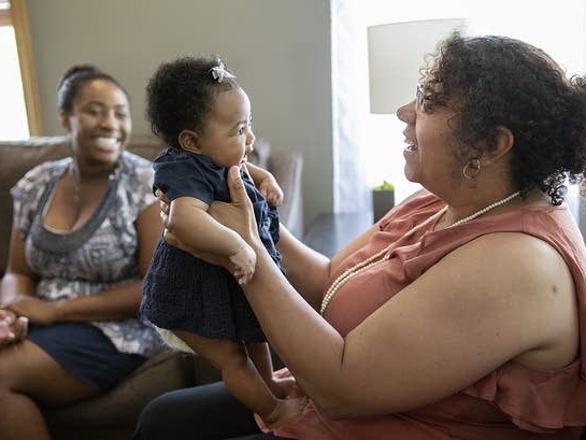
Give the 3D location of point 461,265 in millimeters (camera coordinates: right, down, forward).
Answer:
(261, 70, 977)

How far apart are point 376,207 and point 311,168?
0.52 meters

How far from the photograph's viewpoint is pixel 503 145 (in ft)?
3.38

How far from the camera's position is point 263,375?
50.9 inches

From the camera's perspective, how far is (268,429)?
125 cm

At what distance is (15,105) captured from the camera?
3.12 m

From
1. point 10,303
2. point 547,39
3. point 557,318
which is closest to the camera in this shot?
point 557,318

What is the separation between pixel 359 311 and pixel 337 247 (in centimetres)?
102

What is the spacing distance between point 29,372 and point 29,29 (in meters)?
1.81

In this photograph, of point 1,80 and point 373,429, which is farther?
point 1,80

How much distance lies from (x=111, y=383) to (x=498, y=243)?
124 cm

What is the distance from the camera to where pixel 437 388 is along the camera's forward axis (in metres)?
0.97

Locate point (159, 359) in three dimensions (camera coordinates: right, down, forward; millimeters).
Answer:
(-389, 408, 1860)

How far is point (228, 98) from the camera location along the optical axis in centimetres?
111

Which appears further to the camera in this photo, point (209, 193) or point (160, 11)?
point (160, 11)

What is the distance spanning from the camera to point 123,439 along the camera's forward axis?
1874 mm

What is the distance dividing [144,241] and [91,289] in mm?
221

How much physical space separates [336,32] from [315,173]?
2.04ft

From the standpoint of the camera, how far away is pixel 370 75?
6.99ft

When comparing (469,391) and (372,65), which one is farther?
(372,65)

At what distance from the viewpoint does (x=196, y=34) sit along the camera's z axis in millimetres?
2781

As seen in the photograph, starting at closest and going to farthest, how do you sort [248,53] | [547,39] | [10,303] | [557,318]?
[557,318], [10,303], [547,39], [248,53]

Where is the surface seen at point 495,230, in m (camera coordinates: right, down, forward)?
(0.32, 0.02, 1.01)
